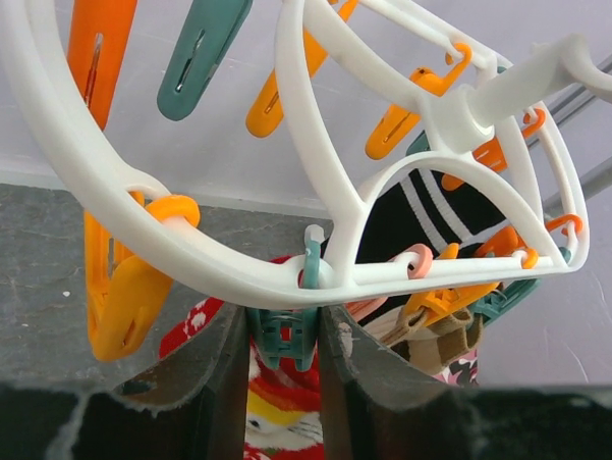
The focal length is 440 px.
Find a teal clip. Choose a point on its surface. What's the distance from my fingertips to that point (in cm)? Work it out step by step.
Where the fingertips would meet: pixel (284, 301), depth ~ 14.9 cm
Teal clip: pixel (212, 28), depth ~ 15.6 cm
Forward = object depth - fingertip depth = 15.6 - 14.9 = 0.7 cm
Right of the fingertips ~ -2.6 cm
Down from the fingertips ~ -9.6 cm
Total distance = sqrt(forward**2 + right**2 + down**2) = sqrt(0.7**2 + (-2.6)**2 + (-9.6)**2) = 10.0 cm
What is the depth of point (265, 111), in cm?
20.4
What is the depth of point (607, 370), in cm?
62.8
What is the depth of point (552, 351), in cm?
69.3
